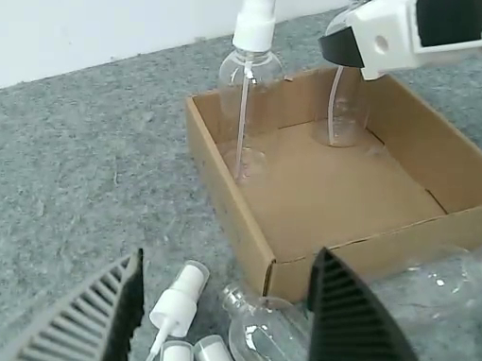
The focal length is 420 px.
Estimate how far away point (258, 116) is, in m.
0.280
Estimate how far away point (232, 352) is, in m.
0.216
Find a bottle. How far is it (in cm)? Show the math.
Location: (251, 74)
Edges: (219, 76), (283, 76)
Size in pixels = 283 - 219 = 64 px
Physical size ≈ 3.9 cm
Distance from the camera = focal length * physical size / size in pixels = 420 * 3.9 / 64 = 25.6 cm
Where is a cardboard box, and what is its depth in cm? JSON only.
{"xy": [401, 195], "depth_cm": 28.2}
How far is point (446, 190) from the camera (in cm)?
26.7
